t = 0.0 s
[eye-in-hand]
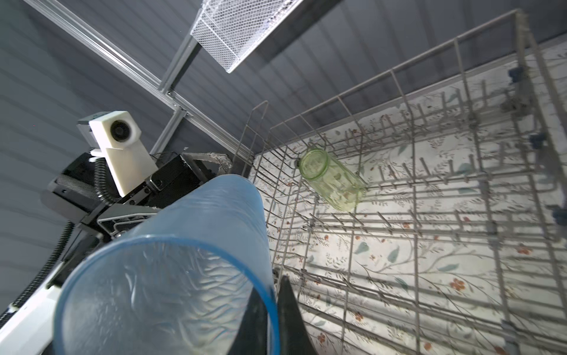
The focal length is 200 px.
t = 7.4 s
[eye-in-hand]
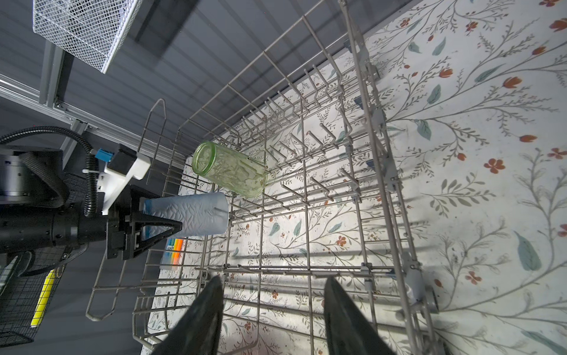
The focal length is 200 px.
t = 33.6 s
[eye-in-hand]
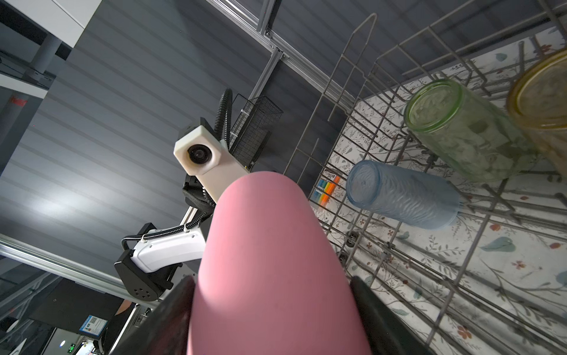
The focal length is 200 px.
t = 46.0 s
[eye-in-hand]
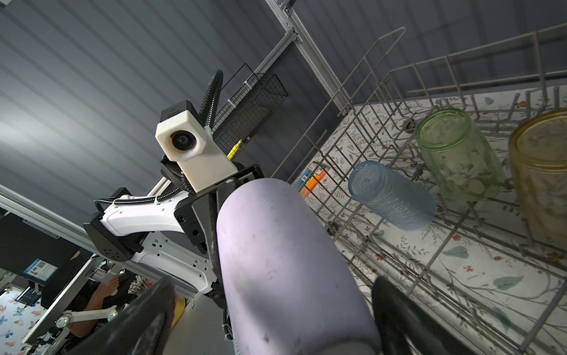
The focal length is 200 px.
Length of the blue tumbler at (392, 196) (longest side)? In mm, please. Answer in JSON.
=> {"answer_mm": 155}
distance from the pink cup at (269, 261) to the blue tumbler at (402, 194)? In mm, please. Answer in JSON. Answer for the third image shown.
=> {"answer_mm": 258}
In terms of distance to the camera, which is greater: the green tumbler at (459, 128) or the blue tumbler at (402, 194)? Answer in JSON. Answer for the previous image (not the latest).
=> {"answer": "blue tumbler"}
